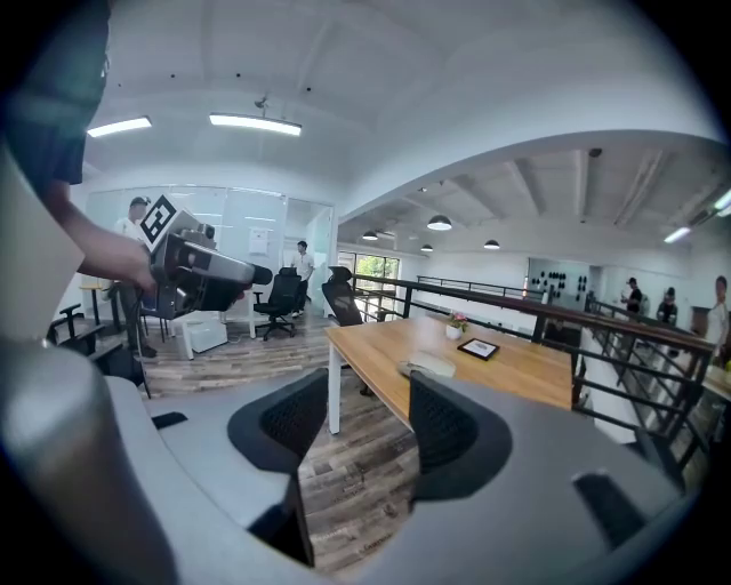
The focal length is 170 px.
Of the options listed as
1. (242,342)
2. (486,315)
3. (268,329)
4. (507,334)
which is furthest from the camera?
(486,315)

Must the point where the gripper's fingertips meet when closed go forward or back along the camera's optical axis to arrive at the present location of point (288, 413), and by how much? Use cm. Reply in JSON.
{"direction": "back", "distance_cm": 4.5}

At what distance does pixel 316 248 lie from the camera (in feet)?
12.140

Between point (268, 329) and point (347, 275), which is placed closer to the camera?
point (347, 275)

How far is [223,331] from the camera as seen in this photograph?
1881 millimetres

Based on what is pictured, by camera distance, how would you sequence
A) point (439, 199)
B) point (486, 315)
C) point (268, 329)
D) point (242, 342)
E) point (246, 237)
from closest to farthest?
point (242, 342), point (268, 329), point (246, 237), point (439, 199), point (486, 315)

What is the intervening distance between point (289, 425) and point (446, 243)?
727.1 cm

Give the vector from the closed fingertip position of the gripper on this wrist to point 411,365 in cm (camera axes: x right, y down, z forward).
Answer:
(15.7, 21.1, 45.3)

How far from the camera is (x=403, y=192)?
2066 mm

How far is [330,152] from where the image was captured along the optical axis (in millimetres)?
2977

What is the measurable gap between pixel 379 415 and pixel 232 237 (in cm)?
328.1

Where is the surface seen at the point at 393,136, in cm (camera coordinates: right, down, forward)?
(36.5, -220.6, 201.4)

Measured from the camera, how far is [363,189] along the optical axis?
2688 mm

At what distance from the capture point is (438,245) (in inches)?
258.65

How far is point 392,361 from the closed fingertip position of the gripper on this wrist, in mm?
569

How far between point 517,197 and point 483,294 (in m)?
4.546

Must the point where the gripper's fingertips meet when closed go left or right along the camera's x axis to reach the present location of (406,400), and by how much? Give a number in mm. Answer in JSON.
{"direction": "right", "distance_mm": 110}

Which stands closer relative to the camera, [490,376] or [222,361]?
[490,376]

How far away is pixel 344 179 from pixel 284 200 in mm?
1311

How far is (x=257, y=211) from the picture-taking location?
2.595 metres

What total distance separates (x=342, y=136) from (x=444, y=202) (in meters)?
3.425

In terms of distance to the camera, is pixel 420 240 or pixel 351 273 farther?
pixel 420 240

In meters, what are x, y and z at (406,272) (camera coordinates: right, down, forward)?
(1.546, -0.665, 6.956)

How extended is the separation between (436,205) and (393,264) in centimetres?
275.7

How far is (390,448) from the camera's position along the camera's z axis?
871 millimetres

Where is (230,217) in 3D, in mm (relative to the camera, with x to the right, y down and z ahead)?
(-2336, -1204, 2347)

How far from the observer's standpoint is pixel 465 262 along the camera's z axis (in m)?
5.928
